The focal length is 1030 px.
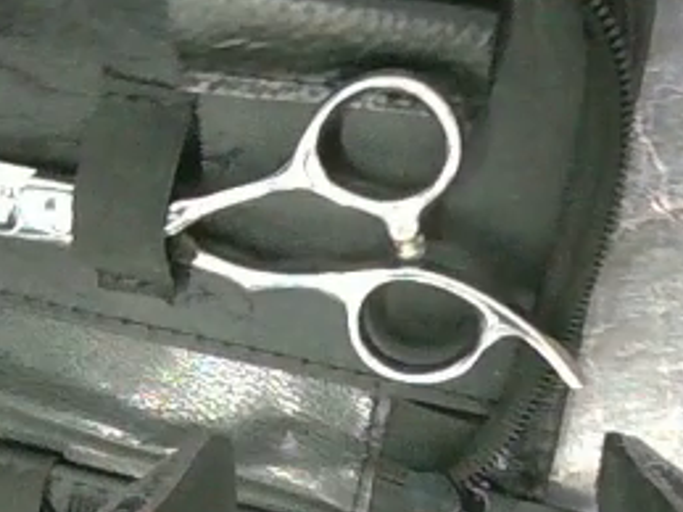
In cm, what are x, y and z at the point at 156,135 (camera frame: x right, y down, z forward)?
(-3.4, -2.2, 19.8)

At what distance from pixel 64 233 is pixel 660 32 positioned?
0.120 meters

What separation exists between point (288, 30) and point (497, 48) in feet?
0.121

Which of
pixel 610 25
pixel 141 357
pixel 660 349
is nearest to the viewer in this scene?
pixel 610 25

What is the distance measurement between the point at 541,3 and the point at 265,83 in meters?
0.053

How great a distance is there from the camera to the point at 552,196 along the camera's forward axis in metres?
0.175

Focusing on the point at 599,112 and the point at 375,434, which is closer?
the point at 599,112

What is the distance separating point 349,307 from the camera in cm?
19.2

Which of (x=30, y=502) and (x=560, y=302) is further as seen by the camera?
(x=30, y=502)

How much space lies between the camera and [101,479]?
21.6 centimetres

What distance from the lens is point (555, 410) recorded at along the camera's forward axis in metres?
0.187

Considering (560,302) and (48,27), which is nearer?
(560,302)

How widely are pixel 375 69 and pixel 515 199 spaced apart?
33 millimetres

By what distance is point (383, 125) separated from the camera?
7.27 inches

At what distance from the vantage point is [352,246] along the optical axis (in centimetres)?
19.4

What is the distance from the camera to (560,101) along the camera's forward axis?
0.170m

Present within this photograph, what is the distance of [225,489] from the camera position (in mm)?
145

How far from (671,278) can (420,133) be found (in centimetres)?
5.2

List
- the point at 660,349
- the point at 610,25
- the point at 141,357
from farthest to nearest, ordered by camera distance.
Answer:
the point at 141,357
the point at 660,349
the point at 610,25

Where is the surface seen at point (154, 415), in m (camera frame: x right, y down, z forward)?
(-0.037, 0.032, 0.211)

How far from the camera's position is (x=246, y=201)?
19.6 centimetres

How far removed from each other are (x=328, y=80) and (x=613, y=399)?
0.260ft

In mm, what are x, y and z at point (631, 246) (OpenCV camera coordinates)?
(53, -2, 183)
